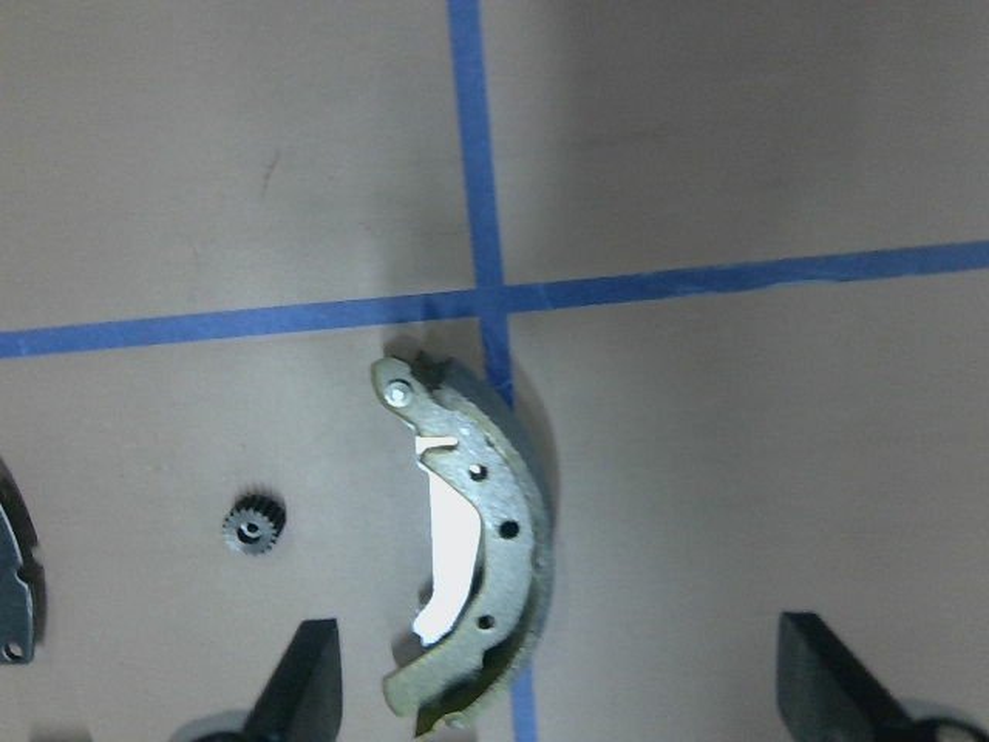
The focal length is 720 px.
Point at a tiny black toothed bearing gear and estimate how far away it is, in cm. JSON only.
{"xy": [255, 518], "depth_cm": 27.2}
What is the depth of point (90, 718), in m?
0.315
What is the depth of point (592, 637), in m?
0.301
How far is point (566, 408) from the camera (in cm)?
26.8
